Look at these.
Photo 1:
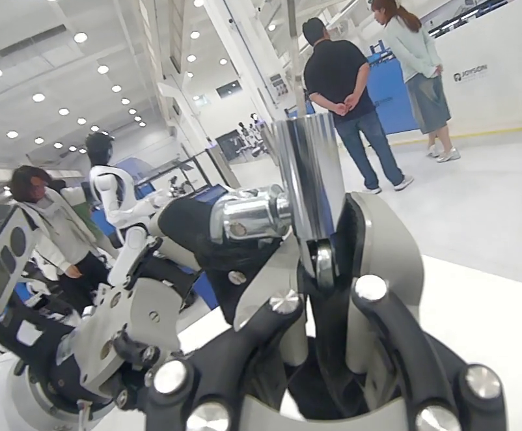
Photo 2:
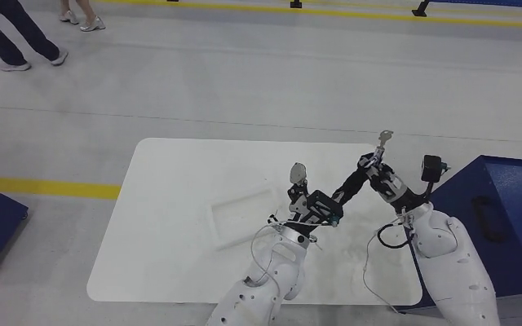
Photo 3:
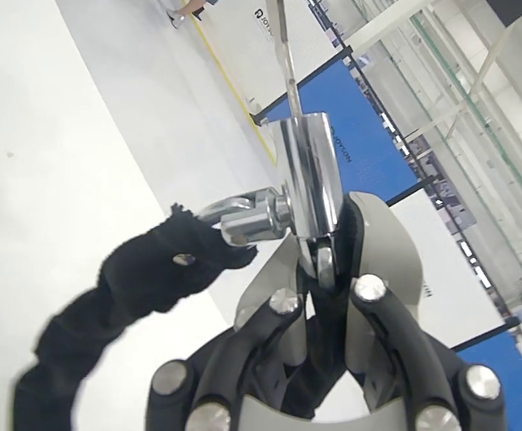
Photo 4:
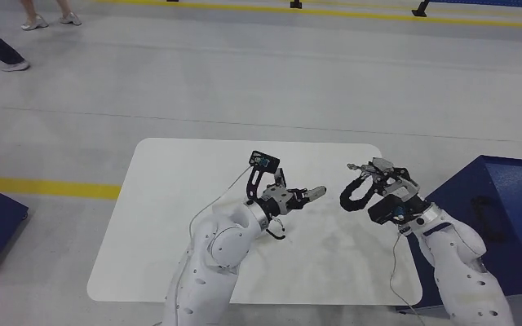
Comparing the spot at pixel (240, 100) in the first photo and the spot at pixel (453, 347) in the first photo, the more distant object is the spot at pixel (240, 100) in the first photo.
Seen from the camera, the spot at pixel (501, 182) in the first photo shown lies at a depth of 1894mm.
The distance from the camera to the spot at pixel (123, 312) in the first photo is 211mm.
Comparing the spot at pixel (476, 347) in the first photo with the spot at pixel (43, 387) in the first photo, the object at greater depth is the spot at pixel (476, 347) in the first photo.
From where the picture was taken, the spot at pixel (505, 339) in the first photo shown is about 355mm away.
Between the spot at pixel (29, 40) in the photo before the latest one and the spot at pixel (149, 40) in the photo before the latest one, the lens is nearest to the spot at pixel (29, 40) in the photo before the latest one.
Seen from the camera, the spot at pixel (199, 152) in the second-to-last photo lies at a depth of 2136mm.
